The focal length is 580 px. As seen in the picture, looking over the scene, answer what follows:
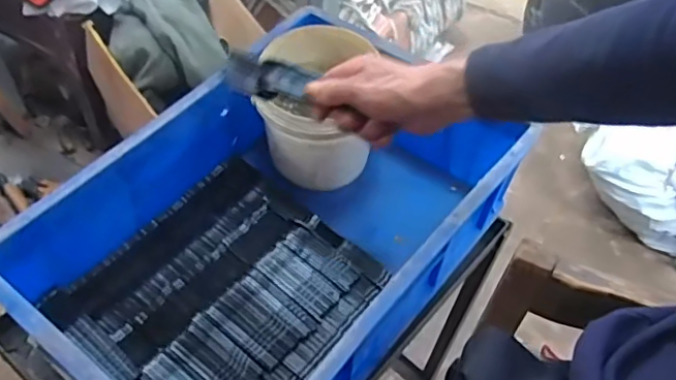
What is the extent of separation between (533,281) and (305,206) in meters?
0.366

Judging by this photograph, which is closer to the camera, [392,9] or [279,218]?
[279,218]

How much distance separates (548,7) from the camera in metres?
1.942

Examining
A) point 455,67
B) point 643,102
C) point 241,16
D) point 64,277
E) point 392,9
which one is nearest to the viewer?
point 643,102

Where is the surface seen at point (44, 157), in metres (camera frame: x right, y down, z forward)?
(-0.874, -0.096, 1.696)

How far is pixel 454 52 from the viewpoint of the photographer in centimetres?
228.0

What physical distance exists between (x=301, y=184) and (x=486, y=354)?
44.4cm

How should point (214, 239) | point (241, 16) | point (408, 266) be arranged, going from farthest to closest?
1. point (241, 16)
2. point (214, 239)
3. point (408, 266)

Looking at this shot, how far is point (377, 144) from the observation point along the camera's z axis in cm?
56.7

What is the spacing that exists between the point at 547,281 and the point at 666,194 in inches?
48.71

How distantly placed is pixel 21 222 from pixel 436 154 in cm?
50.5

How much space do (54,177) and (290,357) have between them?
1253 millimetres

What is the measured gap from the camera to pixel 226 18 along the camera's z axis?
1.552 meters

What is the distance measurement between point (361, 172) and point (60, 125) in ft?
4.581

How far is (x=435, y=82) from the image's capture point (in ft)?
1.605

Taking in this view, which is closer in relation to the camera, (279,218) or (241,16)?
(279,218)

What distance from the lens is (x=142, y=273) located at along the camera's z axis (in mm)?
699

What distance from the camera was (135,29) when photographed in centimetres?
139.5

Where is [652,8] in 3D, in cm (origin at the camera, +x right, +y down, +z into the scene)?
(21.3, -12.2, 41.6)

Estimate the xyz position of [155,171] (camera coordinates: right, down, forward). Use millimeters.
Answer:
(-215, -21, 675)

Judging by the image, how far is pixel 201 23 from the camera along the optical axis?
143.0 cm

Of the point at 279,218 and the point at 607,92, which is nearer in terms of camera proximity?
the point at 607,92

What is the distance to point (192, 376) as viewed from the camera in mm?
579
